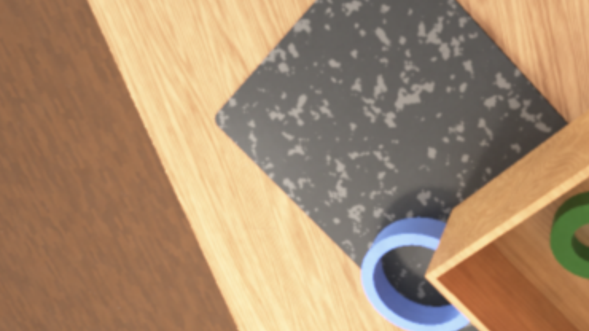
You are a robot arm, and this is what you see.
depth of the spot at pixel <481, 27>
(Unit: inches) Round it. about 17in
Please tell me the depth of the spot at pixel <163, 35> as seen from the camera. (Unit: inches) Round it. about 21in
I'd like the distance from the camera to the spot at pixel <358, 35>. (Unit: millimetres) about 465mm
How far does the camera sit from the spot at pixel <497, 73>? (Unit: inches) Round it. about 17in
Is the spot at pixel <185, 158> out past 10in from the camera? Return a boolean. true
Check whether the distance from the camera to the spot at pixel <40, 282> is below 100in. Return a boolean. true
